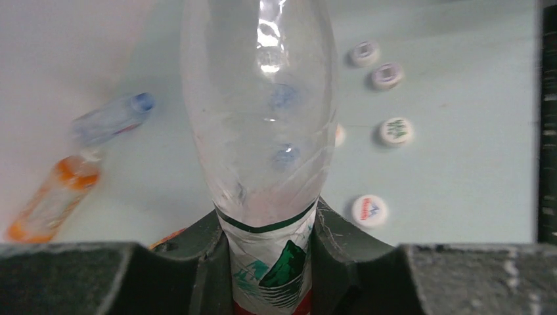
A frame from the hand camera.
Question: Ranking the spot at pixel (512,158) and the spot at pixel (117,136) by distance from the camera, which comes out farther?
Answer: the spot at pixel (117,136)

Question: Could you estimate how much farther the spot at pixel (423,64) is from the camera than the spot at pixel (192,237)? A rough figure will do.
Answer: ~22 centimeters

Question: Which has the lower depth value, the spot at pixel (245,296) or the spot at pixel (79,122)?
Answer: the spot at pixel (245,296)

